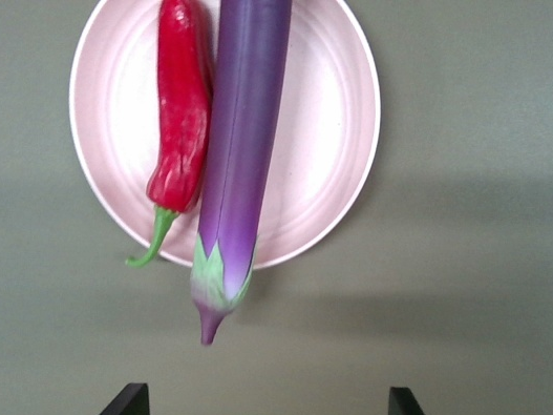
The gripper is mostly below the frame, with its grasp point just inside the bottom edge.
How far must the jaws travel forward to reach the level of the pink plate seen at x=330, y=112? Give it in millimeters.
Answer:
118 mm
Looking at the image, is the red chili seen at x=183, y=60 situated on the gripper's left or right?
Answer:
left
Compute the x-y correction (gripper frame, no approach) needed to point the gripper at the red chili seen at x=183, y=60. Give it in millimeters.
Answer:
55 mm to the left; 170 mm up
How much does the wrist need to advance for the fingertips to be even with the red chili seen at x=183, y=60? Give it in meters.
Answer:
0.087 m
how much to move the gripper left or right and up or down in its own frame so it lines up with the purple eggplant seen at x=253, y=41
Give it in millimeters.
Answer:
12 mm to the left; 171 mm up
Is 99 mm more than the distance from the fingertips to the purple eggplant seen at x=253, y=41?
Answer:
no
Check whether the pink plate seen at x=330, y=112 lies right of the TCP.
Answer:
yes
